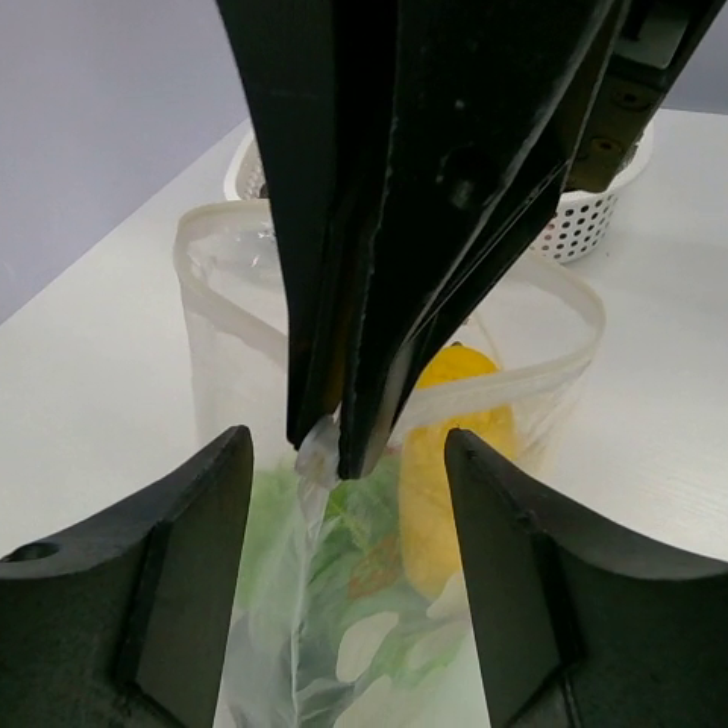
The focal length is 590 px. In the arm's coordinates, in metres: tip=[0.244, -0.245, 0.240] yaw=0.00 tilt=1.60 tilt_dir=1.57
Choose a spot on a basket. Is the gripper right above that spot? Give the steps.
Basket: pixel (577, 228)
Where the gripper would land: (354, 446)
Offset right in the picture: about 0.132 m
Offset up in the picture: about 0.300 m
Picture right, in the arm's axes = (cos(yaw), sin(yaw)) = (cos(0.00), sin(0.00)) = (1.000, 0.000)
Picture up, in the arm's axes = (-sin(yaw), cos(yaw)) = (0.000, 1.000)
Move = offset right * picture right + offset up * picture up = 0.132 * (1.000, 0.000) + 0.300 * (0.000, 1.000) = (0.132, 0.300) m
New position = tip + move = (0.244, -0.245) + (0.132, 0.300) = (0.376, 0.055) m
Distance to move = sqrt(0.132^2 + 0.300^2) = 0.328 m
Lined up (within 0.02 m)? 0.328 >= 0.02, so no
